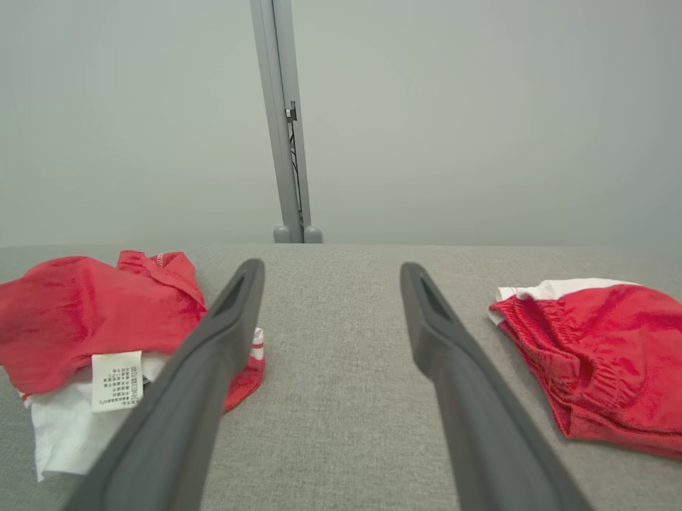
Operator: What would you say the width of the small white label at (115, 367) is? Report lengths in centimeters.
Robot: I'd say 2.7cm.
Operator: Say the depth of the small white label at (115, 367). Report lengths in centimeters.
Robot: Close to 18.7cm.
